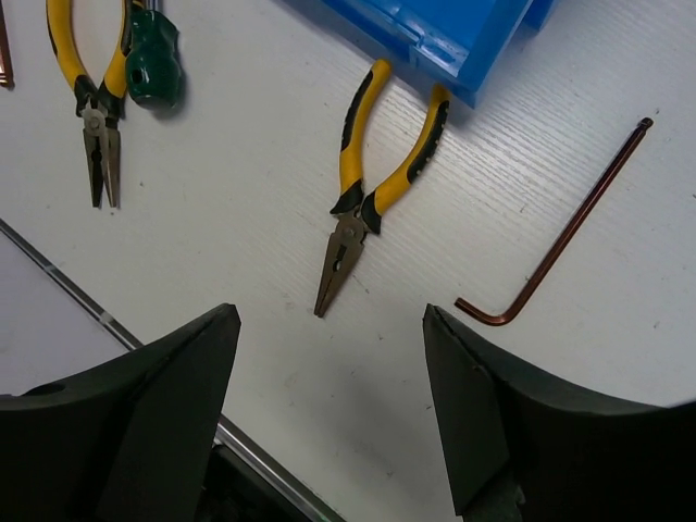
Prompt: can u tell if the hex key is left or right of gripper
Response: right

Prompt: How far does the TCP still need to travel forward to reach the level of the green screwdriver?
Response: 186 millimeters

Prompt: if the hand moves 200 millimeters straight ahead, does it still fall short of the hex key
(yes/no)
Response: no

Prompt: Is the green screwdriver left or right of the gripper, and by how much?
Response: 119 millimeters left

